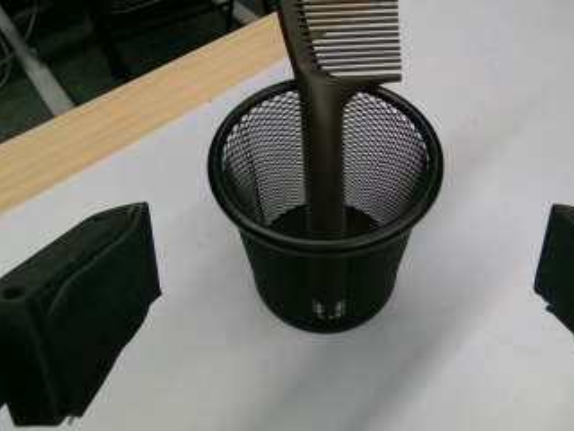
I need to know: is the spot at (352, 218) nearer the camera than the spot at (83, 35) is?
Yes
From this vantage point, how far off is the spot at (397, 234), in inches?
5.0 inches.
Please compare the spot at (512, 74) and the spot at (327, 153) and say which is nearer to the camera.
It looks like the spot at (327, 153) is nearer.
Hey, which is nearer the camera, the spot at (92, 180) or the spot at (313, 281)?
The spot at (313, 281).
What's the spatial distance between the spot at (327, 153) and the spot at (92, 180), in inches?
They're about 7.8 inches apart.
How far are the spot at (397, 234) and the spot at (313, 281) from each other, in inches?
That's roughly 1.7 inches.
Estimate the true distance between the spot at (352, 218) and the spot at (83, 35). (in inches)
Estimated: 68.0 inches.
